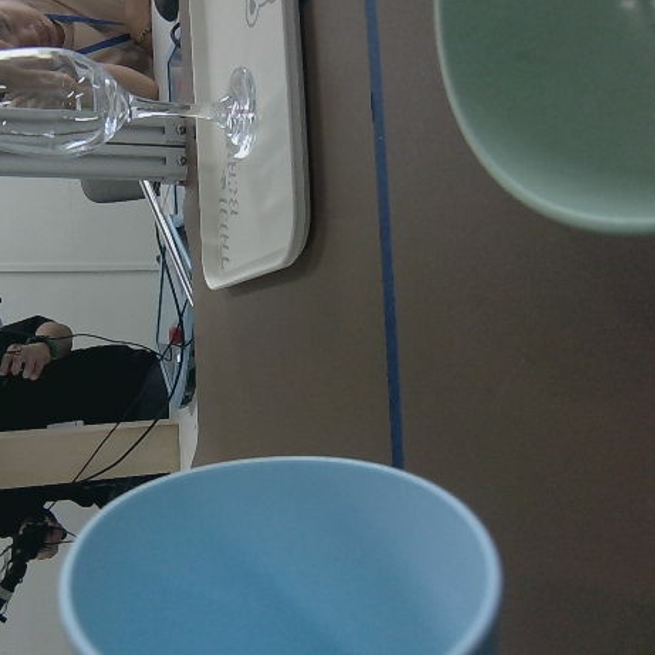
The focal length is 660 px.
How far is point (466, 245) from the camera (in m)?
0.259
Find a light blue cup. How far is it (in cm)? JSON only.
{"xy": [246, 587], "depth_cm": 19.3}
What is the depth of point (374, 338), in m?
0.333
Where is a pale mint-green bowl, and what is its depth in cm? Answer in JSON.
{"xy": [561, 64], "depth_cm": 16.5}
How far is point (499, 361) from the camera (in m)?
0.243
